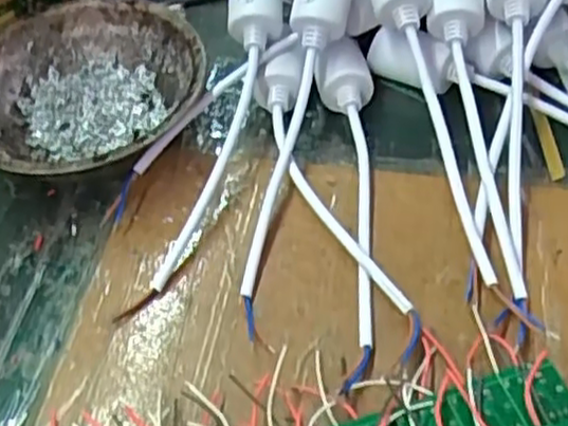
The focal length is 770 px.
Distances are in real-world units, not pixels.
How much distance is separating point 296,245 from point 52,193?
0.413 feet

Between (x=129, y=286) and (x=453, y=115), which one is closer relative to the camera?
(x=129, y=286)

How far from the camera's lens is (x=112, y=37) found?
16.51 inches

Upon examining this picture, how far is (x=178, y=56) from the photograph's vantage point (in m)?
0.398

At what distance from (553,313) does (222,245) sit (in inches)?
5.60

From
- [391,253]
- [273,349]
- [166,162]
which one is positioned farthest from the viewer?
[166,162]

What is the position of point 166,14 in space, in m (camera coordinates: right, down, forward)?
(-0.062, -0.105, 0.400)

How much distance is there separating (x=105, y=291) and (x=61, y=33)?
0.163m

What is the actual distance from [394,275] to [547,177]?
96 mm

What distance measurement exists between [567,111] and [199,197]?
0.182m

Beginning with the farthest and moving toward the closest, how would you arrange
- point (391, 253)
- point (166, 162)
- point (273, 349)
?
point (166, 162) → point (391, 253) → point (273, 349)

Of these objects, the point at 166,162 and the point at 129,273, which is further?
the point at 166,162

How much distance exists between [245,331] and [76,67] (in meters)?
0.196

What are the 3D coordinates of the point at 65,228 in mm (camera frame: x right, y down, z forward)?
(-104, 8, 363)

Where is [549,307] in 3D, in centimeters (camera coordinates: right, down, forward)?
(10.9, 3.8, 32.3)

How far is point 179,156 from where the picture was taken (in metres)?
0.382

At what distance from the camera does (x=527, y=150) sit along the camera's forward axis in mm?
382

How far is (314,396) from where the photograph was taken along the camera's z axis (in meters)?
0.297

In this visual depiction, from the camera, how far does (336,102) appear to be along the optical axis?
1.299 feet

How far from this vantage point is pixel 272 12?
38.0 cm

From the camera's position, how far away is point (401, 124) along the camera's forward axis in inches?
15.81

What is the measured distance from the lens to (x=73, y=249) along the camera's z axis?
35.5cm
